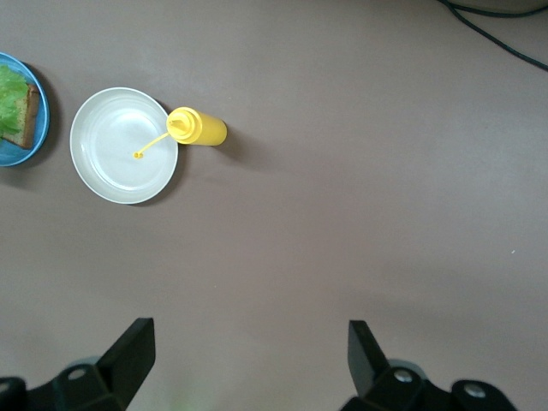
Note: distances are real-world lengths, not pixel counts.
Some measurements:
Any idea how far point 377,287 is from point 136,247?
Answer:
~44.4 cm
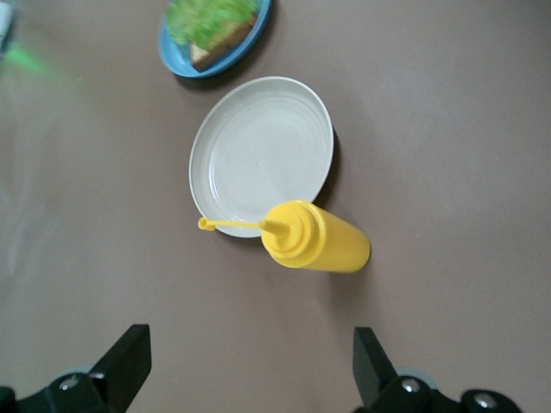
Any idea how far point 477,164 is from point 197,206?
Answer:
~30.9 cm
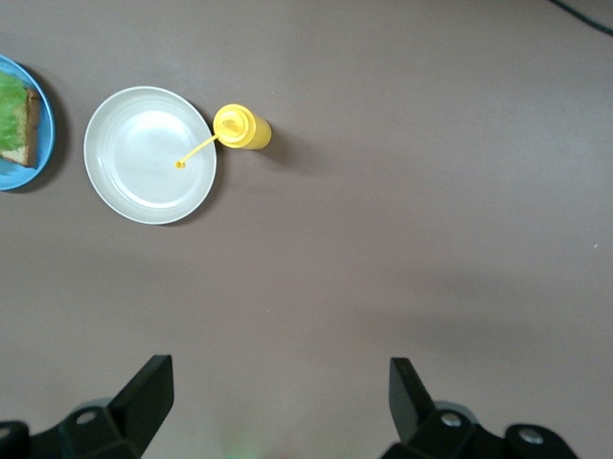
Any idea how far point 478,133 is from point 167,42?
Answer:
~46.7 cm
